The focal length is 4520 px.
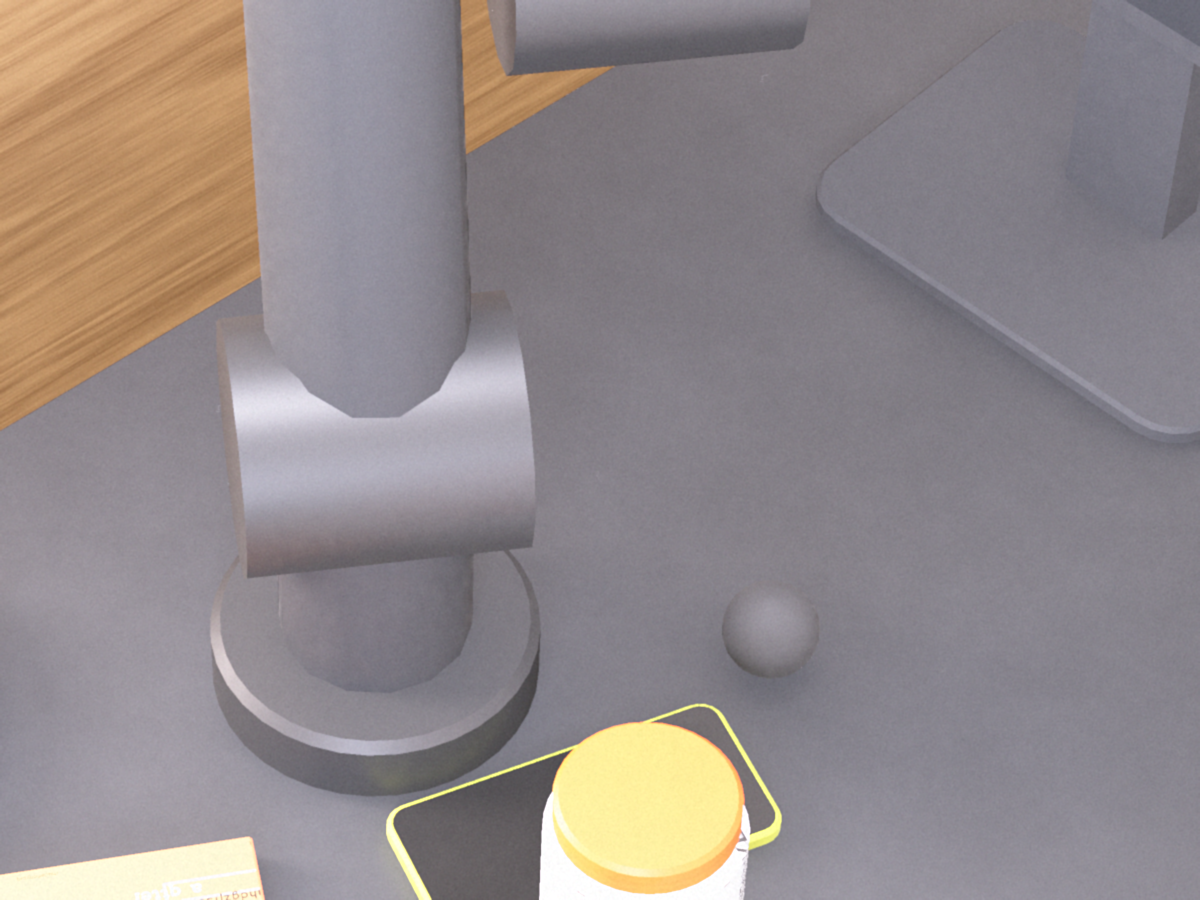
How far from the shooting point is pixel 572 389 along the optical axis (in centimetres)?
194.2

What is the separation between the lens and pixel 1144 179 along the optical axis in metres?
1.982

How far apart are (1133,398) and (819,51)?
0.253 meters

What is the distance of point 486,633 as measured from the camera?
1.808 metres

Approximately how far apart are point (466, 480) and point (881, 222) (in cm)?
37.6

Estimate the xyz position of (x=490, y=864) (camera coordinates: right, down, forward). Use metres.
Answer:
(-0.043, 0.162, 1.767)

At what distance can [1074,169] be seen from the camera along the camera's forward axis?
79.22 inches

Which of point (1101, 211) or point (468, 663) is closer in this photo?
point (468, 663)

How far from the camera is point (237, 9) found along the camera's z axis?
228.7cm

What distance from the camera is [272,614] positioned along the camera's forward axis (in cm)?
181.1

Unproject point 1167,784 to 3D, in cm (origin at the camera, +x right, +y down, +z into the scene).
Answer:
(22.8, 13.4, 181.3)

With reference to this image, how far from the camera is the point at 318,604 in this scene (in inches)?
69.08

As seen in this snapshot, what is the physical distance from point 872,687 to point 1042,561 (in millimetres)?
101

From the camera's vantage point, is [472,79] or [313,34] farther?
[472,79]

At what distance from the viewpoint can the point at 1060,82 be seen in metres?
2.060

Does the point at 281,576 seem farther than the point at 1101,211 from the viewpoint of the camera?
No

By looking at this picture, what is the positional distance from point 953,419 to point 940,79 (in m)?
0.198
